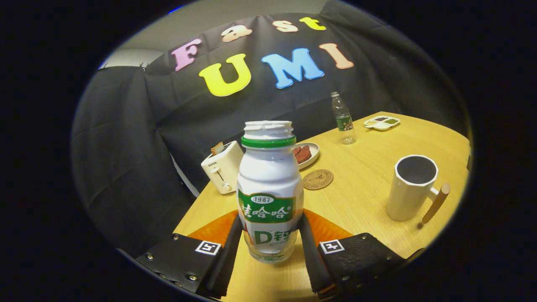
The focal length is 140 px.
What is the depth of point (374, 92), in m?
0.68
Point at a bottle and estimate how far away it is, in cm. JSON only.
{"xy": [269, 188], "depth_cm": 8.8}
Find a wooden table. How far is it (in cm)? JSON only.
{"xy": [365, 188], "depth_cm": 22.4}
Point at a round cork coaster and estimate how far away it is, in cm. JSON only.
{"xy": [317, 179], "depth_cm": 32.9}
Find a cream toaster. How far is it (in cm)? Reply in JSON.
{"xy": [222, 170], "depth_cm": 42.8}
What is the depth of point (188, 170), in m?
0.81
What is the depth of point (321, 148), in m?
0.50
